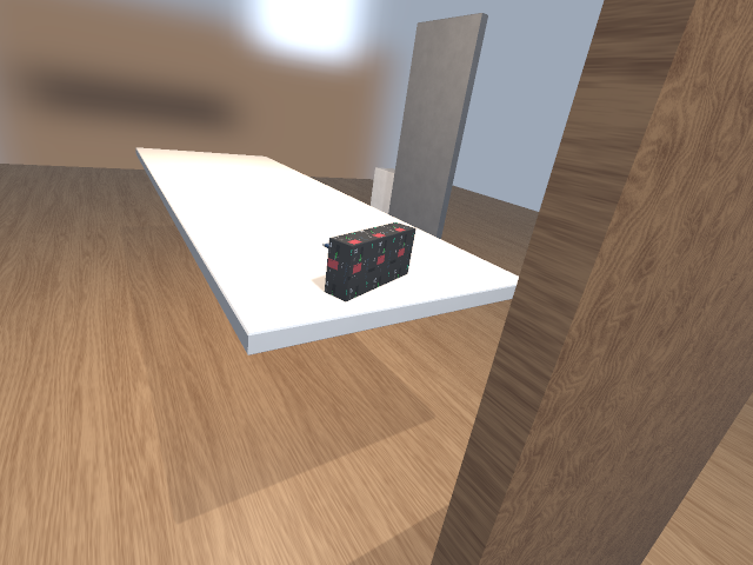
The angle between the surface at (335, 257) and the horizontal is 90 degrees.
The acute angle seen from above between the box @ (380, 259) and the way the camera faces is 32 degrees.
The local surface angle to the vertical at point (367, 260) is 0 degrees.
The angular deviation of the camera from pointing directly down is 67 degrees.
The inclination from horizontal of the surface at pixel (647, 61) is 90 degrees.
